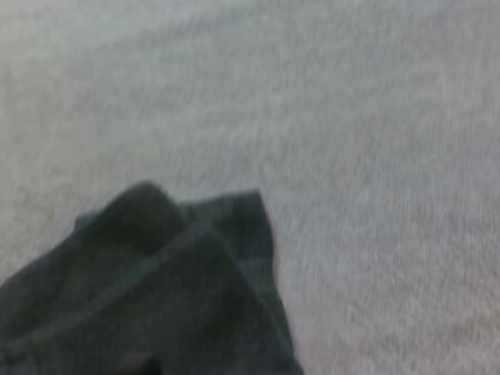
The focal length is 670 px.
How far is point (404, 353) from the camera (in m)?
0.379
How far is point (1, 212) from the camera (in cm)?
44.2
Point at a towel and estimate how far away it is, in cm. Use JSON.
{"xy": [162, 281], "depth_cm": 38.2}
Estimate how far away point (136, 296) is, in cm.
37.9
